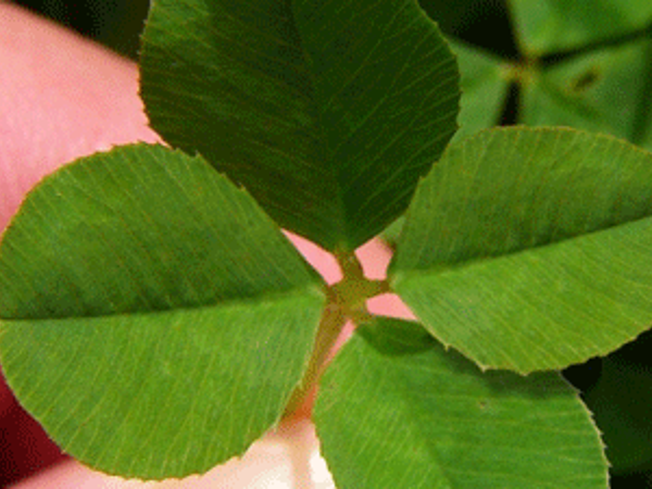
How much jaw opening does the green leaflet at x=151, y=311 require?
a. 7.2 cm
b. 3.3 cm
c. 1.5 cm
c
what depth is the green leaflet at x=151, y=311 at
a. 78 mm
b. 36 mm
a
